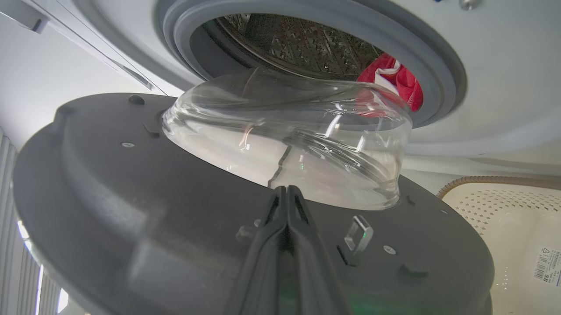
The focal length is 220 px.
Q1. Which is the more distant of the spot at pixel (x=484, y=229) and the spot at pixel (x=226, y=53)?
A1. The spot at pixel (x=484, y=229) is farther.

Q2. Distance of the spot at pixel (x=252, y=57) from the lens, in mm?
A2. The spot at pixel (x=252, y=57) sits about 309 millimetres away.

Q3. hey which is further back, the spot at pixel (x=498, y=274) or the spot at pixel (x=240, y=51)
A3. the spot at pixel (x=498, y=274)

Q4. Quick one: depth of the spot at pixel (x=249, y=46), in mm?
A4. About 296 millimetres from the camera.

